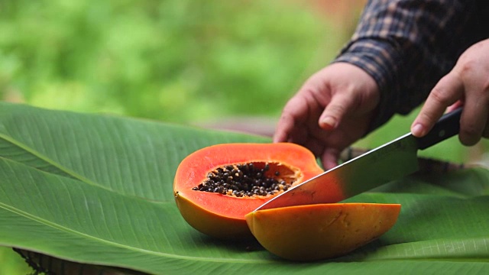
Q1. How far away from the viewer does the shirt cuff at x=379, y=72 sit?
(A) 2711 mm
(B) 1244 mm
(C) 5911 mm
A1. (B) 1244 mm

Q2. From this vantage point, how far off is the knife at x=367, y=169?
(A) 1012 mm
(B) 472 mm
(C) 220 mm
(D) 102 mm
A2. (A) 1012 mm

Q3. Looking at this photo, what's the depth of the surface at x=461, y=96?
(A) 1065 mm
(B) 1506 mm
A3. (A) 1065 mm

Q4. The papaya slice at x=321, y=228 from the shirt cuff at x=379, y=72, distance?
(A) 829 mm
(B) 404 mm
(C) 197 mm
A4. (B) 404 mm

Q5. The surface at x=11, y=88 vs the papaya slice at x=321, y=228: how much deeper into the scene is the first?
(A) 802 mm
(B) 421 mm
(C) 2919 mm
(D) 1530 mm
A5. (A) 802 mm

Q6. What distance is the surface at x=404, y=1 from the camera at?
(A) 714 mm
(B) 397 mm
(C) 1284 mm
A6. (C) 1284 mm

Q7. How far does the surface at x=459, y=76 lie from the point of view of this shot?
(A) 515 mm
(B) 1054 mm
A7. (B) 1054 mm

